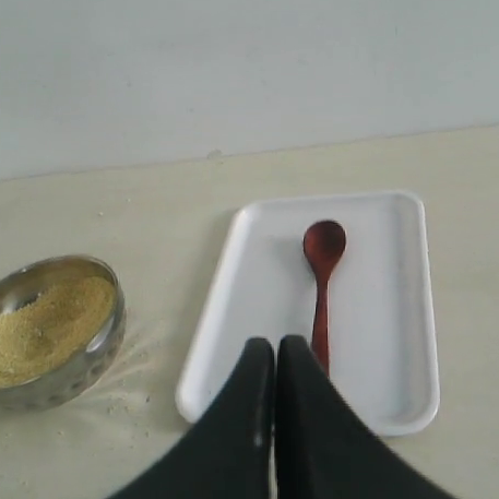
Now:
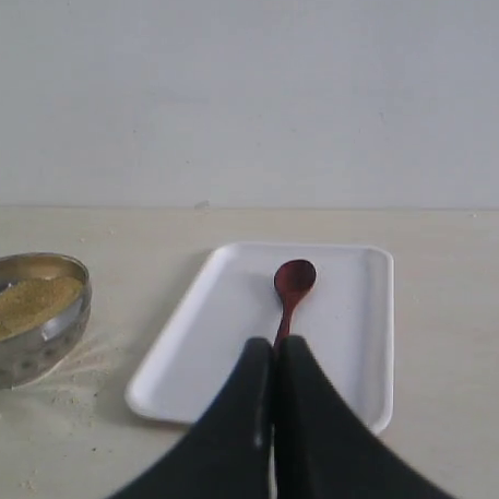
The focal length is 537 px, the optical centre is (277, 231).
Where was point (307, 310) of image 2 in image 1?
[341, 279]
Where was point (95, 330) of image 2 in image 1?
[133, 323]
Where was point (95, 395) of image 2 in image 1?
[147, 401]
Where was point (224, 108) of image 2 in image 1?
[223, 54]
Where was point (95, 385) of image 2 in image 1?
[145, 389]
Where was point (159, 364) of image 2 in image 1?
[203, 359]
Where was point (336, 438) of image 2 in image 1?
on the gripper
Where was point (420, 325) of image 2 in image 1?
[460, 286]
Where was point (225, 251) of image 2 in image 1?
[247, 216]
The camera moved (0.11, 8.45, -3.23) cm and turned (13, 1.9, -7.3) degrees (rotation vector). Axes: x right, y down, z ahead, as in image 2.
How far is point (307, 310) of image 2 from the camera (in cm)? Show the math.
Match in image 1: (341, 279)
Lens distortion: small
With the camera's turn undone = (341, 279) rotated by (-13, -1.9, 7.3) degrees = (311, 413)
Shift in y = 413 - 310 = 103 px
Pixels from centre = 413 - 231 = 182 px
Depth = (focal length * move down - pixels from centre * move ahead) / shift = (537 * 8.45 - 182 * (-3.23)) / 103 = (4537.65 - (-587.86)) / 103 = 5125.51 / 103 = 49.8 cm
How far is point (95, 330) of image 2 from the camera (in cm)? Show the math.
Match in image 1: (133, 323)
Lens distortion: small
With the camera's turn undone = (133, 323) rotated by (-13, -1.9, 7.3) degrees = (84, 435)
Shift in y = 435 - 330 = 105 px
Pixels from centre = 435 - 231 = 204 px
Depth = (focal length * move down - pixels from centre * move ahead) / shift = (537 * 8.45 - 204 * (-3.23)) / 105 = (4537.65 - (-658.92)) / 105 = 5196.57 / 105 = 49.5 cm
